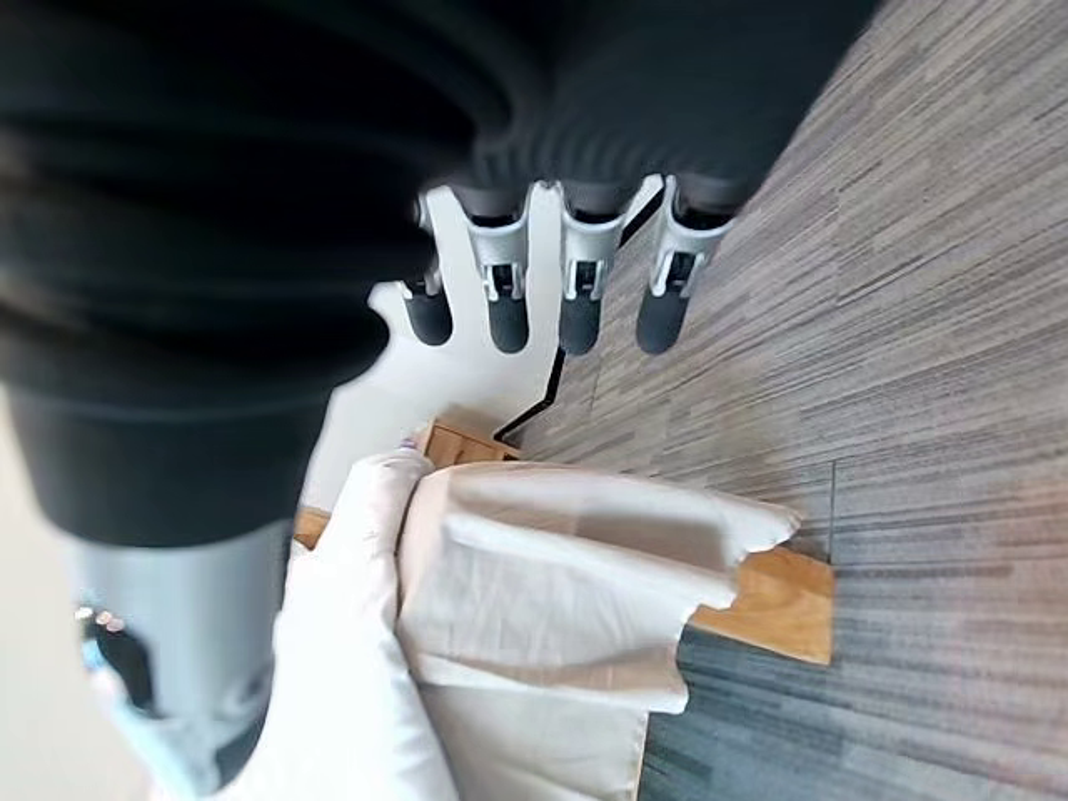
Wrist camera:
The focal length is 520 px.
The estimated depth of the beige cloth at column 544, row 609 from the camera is 51 centimeters.
